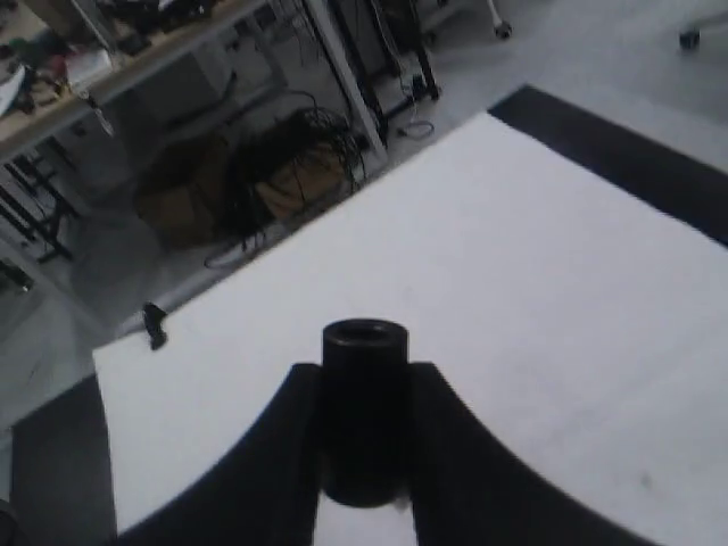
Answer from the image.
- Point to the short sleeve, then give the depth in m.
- I can't see the short sleeve here.
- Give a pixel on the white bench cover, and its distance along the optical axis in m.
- (545, 262), 0.6 m
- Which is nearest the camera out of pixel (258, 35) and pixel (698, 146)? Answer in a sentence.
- Depth-wise, of pixel (258, 35) and pixel (698, 146), the nearer is pixel (698, 146).
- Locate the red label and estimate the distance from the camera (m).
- I'd need a view that shows the red label, and this one doesn't.
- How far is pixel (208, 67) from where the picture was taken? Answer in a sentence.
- The distance from the camera to pixel (208, 67) is 3.0 m.
